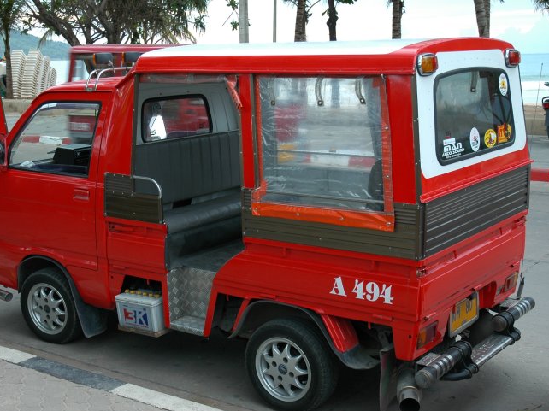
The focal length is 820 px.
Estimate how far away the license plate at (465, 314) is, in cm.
412.3
